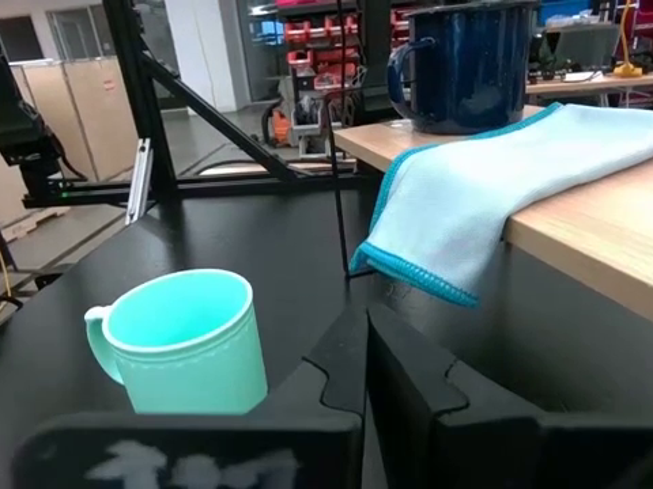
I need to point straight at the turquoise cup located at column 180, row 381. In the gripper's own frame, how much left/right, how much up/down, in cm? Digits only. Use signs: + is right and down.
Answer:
(-8.5, 9.2)
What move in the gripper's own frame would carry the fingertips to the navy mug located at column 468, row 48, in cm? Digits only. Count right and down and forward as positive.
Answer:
(9.3, -7.8, 24.2)
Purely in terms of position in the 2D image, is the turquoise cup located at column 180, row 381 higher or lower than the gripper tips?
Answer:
lower
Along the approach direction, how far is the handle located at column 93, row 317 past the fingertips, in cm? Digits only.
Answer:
15.5
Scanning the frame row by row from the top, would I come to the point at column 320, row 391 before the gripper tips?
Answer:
no
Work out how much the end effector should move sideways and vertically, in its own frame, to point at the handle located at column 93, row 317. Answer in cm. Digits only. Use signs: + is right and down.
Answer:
(-16.0, 8.8)
